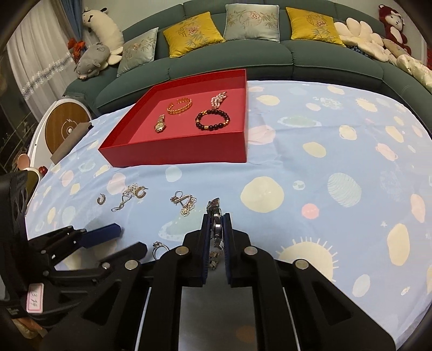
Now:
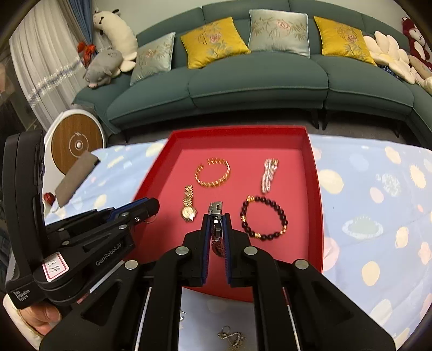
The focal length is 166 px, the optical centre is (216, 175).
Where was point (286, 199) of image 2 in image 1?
[231, 110]
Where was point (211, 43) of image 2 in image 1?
[189, 35]
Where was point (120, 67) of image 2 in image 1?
[107, 61]
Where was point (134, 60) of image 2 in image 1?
[120, 54]
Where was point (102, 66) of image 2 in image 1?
[92, 59]
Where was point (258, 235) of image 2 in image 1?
[207, 126]
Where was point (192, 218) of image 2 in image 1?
[161, 128]
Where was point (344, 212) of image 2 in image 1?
[280, 113]
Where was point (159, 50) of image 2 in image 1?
[144, 43]
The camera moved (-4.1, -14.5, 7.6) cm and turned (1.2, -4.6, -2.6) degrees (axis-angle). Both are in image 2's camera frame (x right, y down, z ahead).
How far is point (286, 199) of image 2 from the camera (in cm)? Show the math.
In image 1: (231, 110)
Lens distortion: too large to triangulate
Depth ≈ 21.1 cm
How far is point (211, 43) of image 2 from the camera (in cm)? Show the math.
In image 1: (189, 35)
Lens distortion: too large to triangulate
Depth ≈ 83.0 cm
